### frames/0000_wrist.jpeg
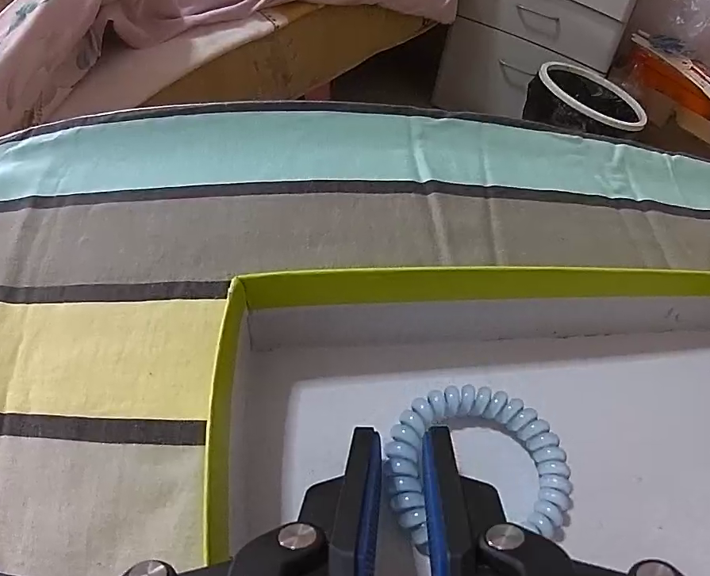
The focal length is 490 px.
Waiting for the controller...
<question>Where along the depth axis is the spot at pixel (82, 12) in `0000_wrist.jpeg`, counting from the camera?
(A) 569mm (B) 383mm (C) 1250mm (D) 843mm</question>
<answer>B</answer>
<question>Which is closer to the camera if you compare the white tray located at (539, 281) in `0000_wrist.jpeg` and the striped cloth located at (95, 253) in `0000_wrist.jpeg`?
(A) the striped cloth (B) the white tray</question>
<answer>B</answer>
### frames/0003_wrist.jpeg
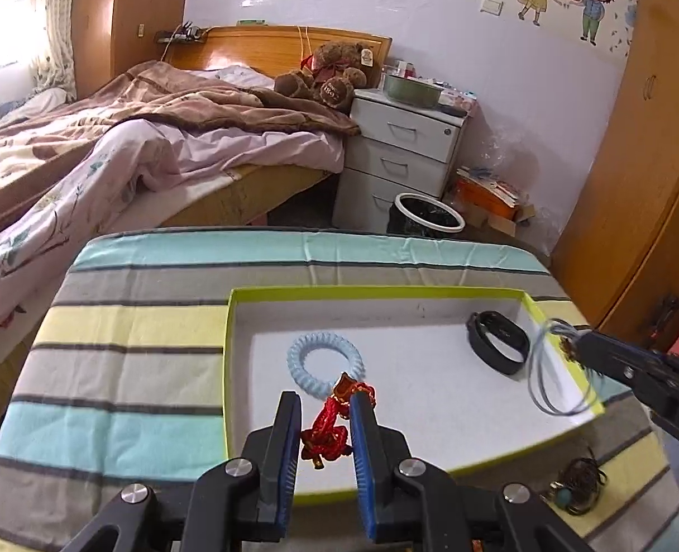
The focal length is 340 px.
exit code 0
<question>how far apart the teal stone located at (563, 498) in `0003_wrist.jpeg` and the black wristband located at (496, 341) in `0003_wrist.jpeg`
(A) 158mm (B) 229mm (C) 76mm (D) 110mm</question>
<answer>A</answer>
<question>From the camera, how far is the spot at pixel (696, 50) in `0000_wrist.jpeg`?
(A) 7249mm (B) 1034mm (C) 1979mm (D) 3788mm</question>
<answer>B</answer>
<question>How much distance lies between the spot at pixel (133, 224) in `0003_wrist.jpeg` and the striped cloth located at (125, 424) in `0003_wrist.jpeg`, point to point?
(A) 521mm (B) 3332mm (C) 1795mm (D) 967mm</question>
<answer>A</answer>
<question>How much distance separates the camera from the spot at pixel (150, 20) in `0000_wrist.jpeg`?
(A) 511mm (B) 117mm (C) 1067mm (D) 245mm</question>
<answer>A</answer>
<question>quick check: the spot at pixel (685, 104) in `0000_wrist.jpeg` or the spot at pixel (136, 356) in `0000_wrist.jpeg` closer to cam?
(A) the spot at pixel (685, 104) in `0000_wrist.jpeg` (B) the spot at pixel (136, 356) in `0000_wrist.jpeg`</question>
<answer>B</answer>
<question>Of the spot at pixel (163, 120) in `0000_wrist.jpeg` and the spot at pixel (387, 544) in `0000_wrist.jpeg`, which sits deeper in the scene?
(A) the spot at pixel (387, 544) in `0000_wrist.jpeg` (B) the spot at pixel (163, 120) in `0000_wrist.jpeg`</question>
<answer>B</answer>
